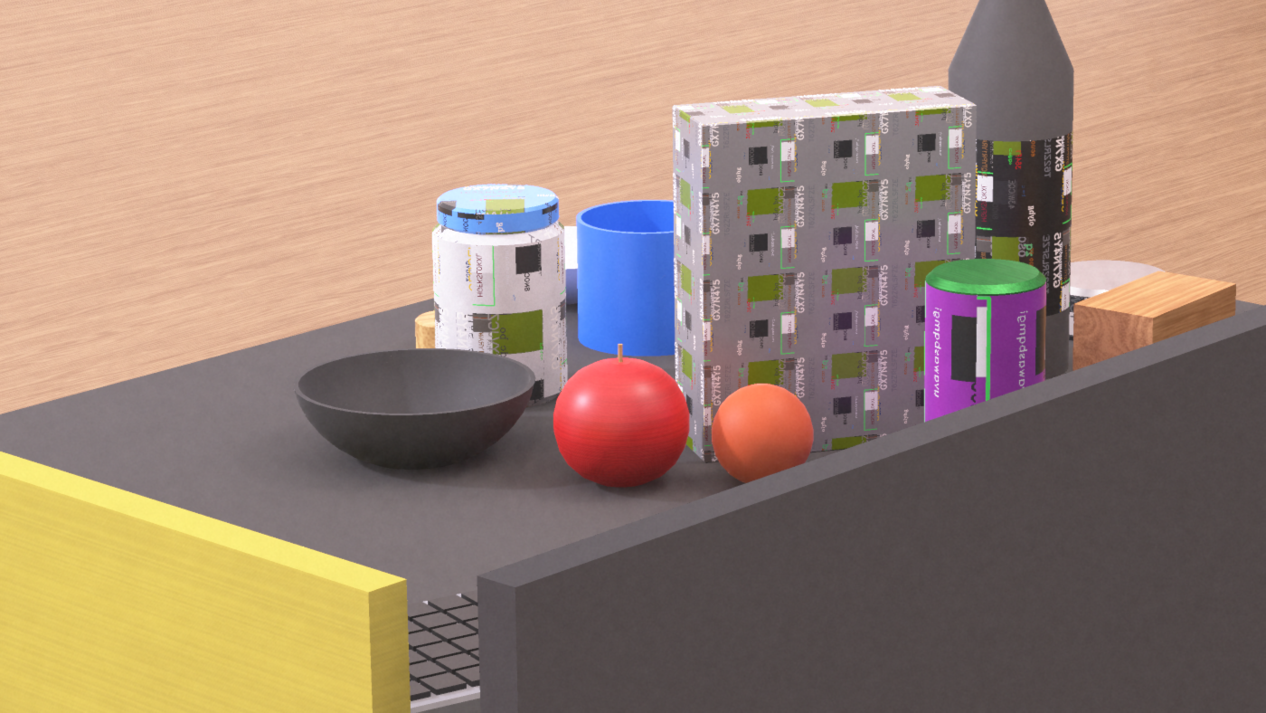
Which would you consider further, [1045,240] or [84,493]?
[1045,240]

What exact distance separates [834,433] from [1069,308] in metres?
0.227

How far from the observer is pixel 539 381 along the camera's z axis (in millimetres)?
2230

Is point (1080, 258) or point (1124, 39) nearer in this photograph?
point (1080, 258)

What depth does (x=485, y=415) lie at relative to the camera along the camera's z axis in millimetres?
2088

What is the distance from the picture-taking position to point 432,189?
5.740 meters

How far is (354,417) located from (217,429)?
15.2 centimetres

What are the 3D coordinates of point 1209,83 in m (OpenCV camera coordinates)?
(0.994, -0.470, 6.436)

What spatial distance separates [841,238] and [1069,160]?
0.214m

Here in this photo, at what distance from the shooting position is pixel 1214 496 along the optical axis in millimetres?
1699

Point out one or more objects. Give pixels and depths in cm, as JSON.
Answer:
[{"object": "bowl", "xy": [414, 392], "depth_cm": 219.7}, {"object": "mug", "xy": [627, 278], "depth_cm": 233.1}]

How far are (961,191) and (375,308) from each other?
117.38 inches

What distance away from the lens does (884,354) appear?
213.6 cm

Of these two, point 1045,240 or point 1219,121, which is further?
point 1219,121

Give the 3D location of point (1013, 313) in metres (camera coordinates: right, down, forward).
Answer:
(0.206, -0.023, 2.020)

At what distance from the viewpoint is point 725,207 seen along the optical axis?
2086 millimetres

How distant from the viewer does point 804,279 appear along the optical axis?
2110 millimetres

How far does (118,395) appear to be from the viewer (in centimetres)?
227.2
